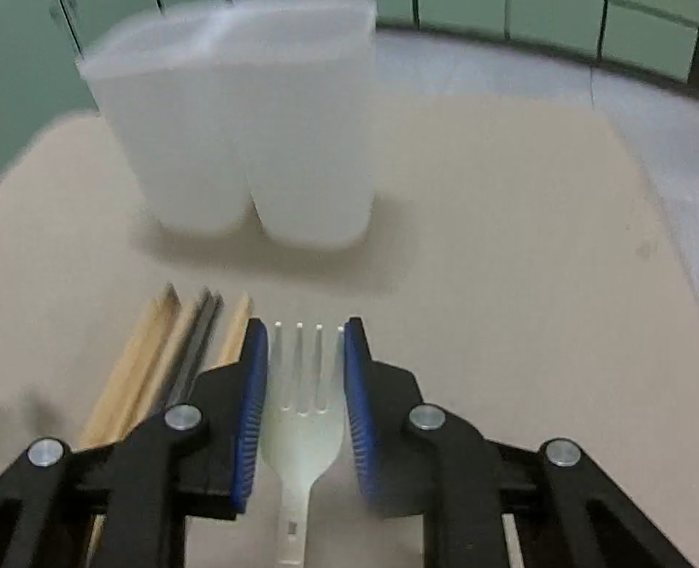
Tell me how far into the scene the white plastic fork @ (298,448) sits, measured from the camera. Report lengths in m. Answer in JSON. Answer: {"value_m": 0.121}
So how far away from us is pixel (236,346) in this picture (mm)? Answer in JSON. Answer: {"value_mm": 216}
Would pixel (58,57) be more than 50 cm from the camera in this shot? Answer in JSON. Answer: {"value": true}
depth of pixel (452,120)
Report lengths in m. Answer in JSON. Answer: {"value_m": 0.324}
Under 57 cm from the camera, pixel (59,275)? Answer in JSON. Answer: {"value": true}
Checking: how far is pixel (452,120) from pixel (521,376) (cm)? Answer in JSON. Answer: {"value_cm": 21.0}
